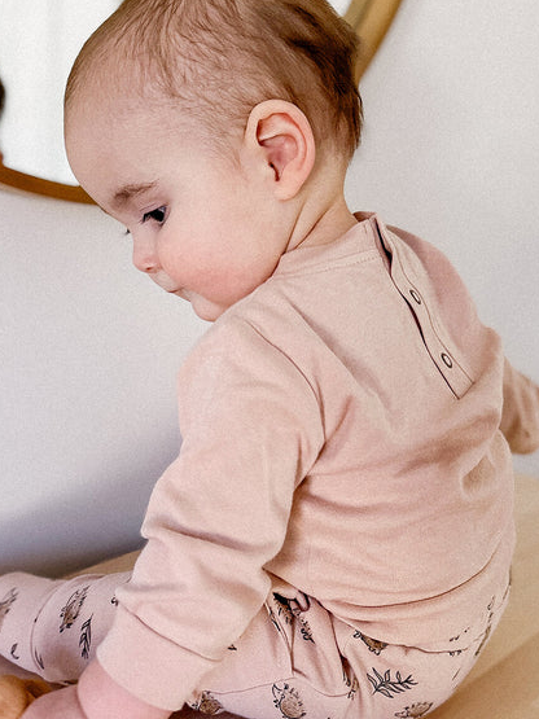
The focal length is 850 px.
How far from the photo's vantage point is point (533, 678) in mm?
692

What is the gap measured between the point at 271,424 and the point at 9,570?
1.25 feet

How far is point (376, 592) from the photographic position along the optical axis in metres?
0.59

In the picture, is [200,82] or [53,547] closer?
[200,82]

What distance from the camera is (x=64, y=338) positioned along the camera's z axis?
77 centimetres

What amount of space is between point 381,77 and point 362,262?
46 centimetres

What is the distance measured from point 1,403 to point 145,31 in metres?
0.35

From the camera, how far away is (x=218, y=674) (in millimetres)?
586

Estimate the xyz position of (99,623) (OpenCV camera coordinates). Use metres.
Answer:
(-0.13, 0.20, 0.63)

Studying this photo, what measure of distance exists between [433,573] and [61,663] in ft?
0.95

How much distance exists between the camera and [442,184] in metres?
1.10

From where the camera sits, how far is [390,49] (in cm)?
98

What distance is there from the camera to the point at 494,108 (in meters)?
1.14

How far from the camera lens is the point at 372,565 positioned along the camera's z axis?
1.92ft

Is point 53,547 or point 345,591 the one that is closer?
point 345,591

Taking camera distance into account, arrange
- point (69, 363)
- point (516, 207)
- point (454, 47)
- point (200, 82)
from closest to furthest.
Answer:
point (200, 82) < point (69, 363) < point (454, 47) < point (516, 207)

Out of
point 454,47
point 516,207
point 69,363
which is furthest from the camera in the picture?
point 516,207

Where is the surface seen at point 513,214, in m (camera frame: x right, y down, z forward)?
(0.35, -0.21, 1.24)

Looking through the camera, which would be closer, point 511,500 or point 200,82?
point 200,82

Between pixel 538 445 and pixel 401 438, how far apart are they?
1.10ft

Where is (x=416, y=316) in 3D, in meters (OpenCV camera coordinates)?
(0.11, -0.03, 0.62)

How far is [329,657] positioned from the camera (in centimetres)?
60

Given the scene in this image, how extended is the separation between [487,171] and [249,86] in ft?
2.30
